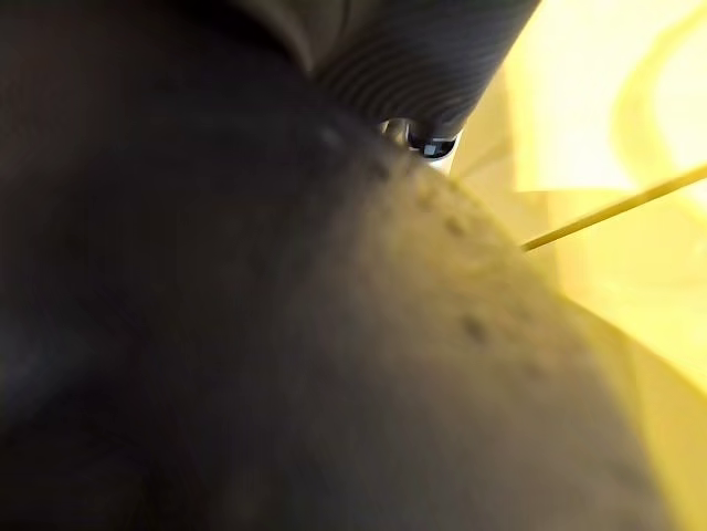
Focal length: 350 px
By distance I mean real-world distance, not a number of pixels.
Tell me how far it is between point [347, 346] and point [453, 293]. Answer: 3.9 cm
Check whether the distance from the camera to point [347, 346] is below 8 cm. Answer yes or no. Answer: Yes
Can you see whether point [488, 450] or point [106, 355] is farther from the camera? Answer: Point [488, 450]
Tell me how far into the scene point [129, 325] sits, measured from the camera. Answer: 4.0 cm
